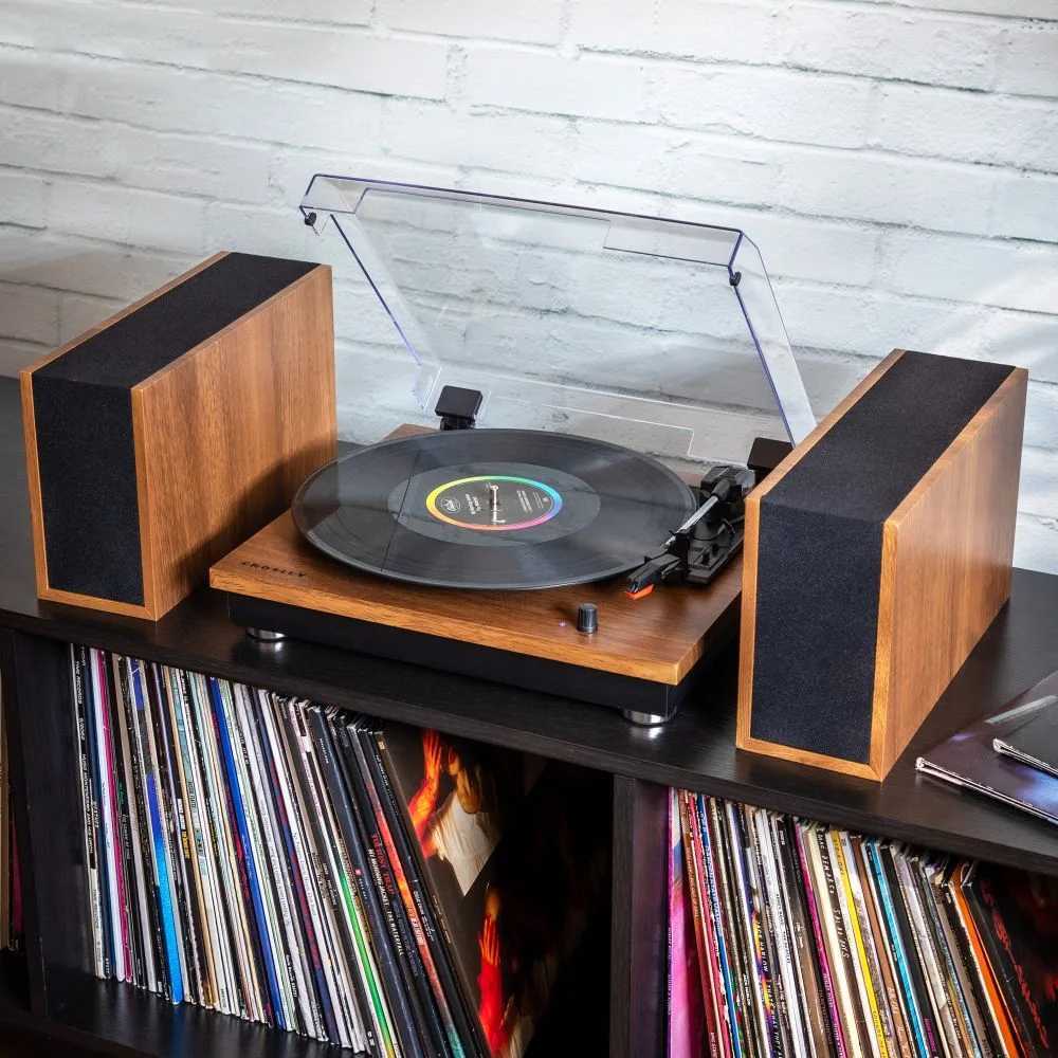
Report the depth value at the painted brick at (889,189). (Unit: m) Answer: About 2.088 metres.
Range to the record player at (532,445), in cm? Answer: Looks like 202.6 centimetres.
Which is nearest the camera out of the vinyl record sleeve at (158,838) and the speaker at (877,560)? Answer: The closer one is the speaker.
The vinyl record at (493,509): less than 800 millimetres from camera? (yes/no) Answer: no
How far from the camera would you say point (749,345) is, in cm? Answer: About 190.0 centimetres from the camera.
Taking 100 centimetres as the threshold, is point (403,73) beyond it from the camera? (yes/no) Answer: yes
